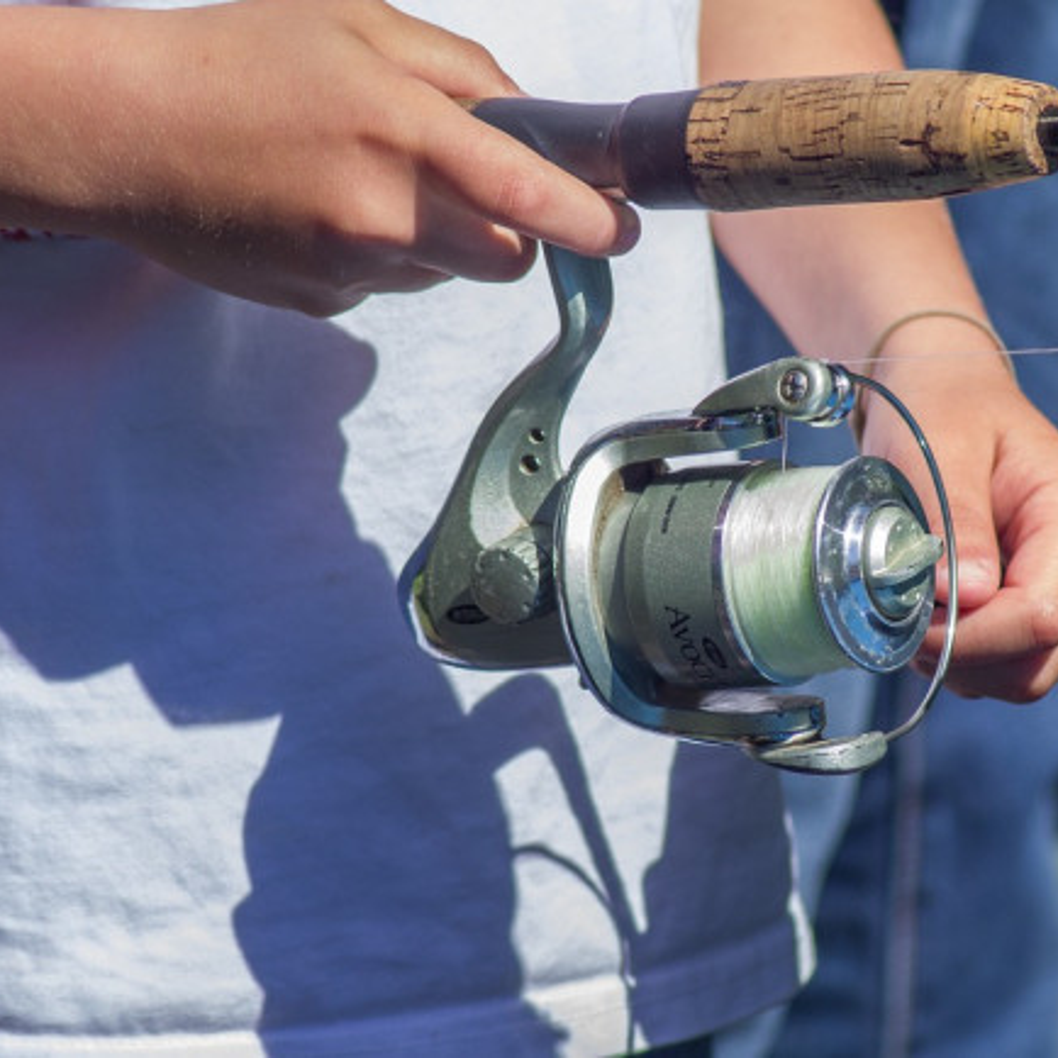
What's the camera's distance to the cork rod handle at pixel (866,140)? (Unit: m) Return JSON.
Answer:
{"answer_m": 0.780}
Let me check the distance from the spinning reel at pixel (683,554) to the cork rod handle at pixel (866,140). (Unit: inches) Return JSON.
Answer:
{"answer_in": 4.0}
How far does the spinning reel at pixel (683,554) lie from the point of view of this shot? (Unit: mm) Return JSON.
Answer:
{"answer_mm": 795}
